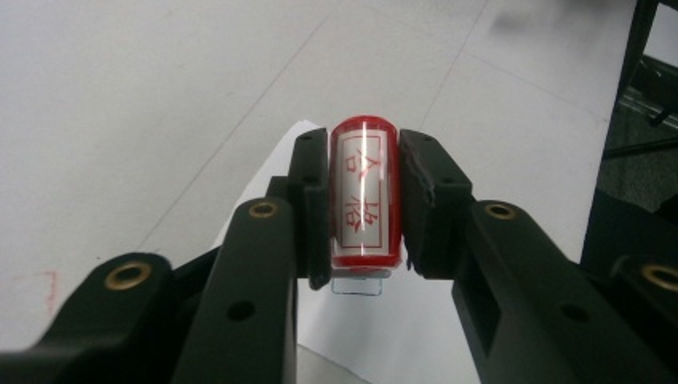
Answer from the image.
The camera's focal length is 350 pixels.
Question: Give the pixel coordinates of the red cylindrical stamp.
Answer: (365, 196)

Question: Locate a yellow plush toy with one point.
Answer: not in frame

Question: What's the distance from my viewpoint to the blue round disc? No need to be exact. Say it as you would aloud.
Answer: not found

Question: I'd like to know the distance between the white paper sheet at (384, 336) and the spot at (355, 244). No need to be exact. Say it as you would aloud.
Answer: seventy-eight millimetres

